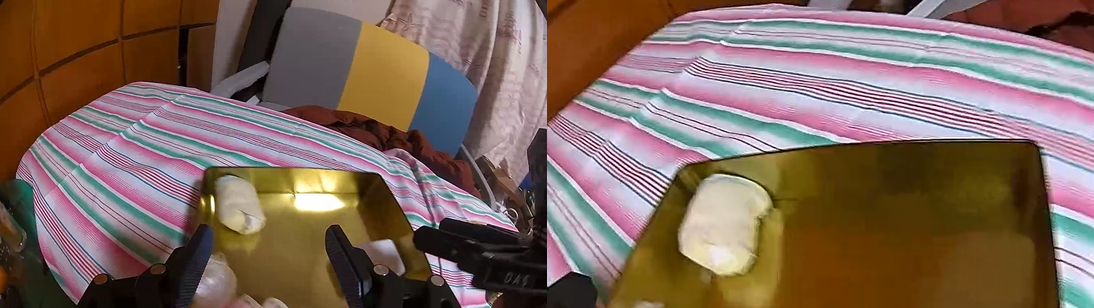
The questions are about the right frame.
Does the cream rolled sock at (723, 233) measure less than 30 millimeters from side to side? Format: JSON -> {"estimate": false}
